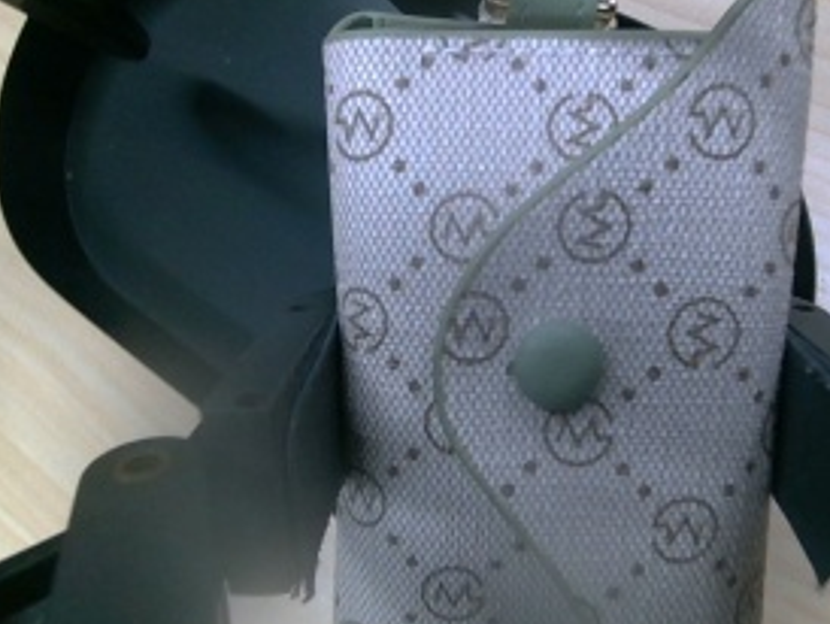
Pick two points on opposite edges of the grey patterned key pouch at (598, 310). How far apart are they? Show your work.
Actual span ≈ 5.3 cm
Opposite edges: (340, 310), (789, 310)
Span in the image = 789 - 340 = 449 px
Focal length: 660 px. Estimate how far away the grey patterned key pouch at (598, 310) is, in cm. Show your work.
Depth = focal length × actual span / span in the image = 660 × 5.3 / 449 = 7.8 cm
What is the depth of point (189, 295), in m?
0.241
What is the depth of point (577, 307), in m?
0.075
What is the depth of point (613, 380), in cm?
7.7
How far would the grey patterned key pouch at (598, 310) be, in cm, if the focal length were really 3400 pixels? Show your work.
Depth = focal length × actual span / span in the image = 3400 × 5.3 / 449 = 40.1 cm
